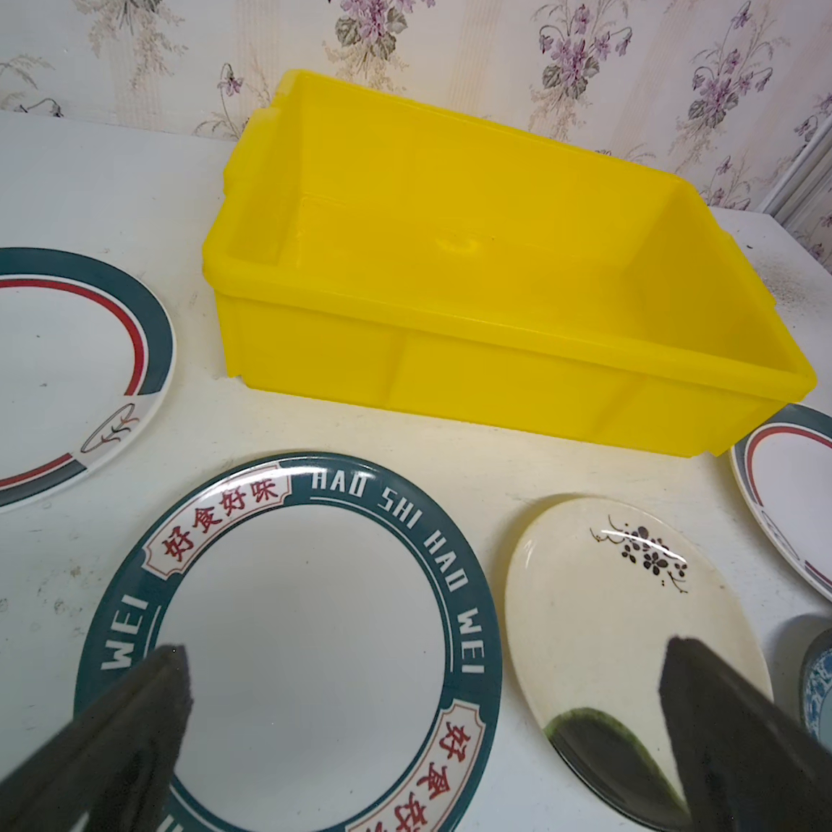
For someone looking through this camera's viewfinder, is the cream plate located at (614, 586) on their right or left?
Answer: right
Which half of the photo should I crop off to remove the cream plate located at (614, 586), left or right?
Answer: right
